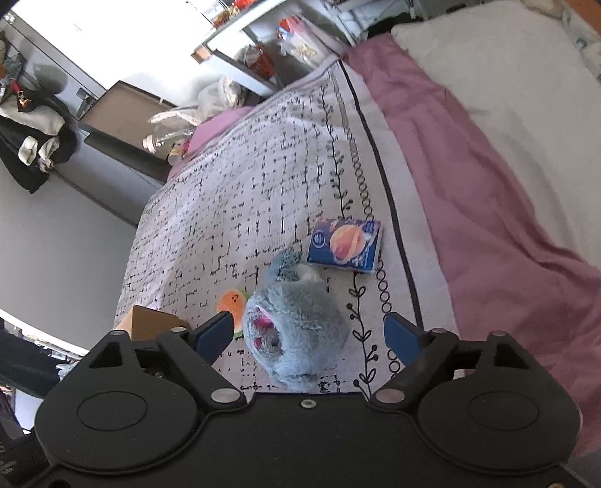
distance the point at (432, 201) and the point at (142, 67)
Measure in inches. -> I get 48.9 inches.
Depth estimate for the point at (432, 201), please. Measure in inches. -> Close to 9.9 inches.
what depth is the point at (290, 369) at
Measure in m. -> Roughly 0.216 metres.
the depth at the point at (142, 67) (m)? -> The camera is 0.845 metres from the point at (142, 67).
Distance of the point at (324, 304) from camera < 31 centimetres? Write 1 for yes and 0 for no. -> 1
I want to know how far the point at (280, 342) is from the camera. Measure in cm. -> 22.4 centimetres, roughly.
